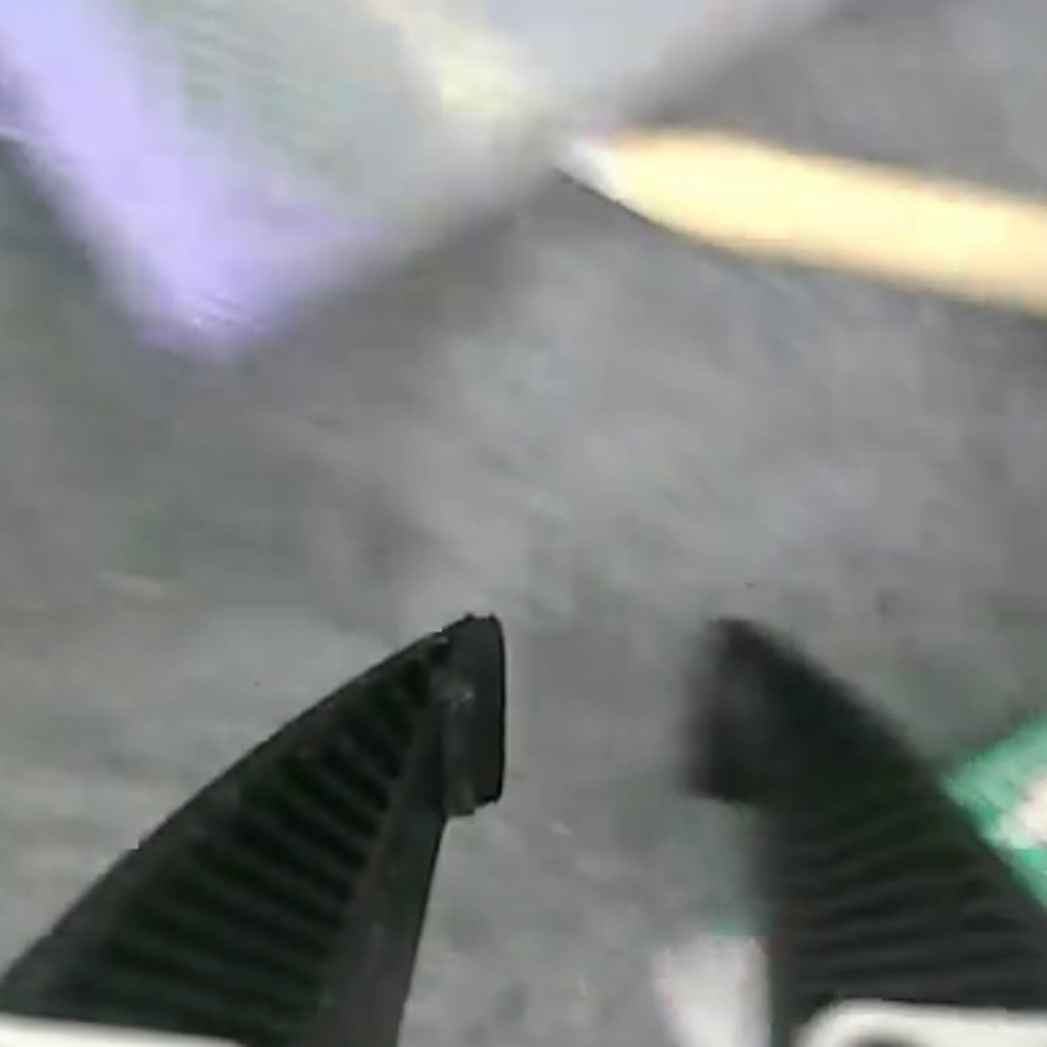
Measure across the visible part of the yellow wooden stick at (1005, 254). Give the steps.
Physical size ≈ 1.2 cm
Edges: (996, 302), (1016, 198)
Size in the image = √((1016 - 996)² + (302 - 198)²) = 106 px
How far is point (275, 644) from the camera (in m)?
0.144
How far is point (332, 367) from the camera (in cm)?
13.9
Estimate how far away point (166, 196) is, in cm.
13.2
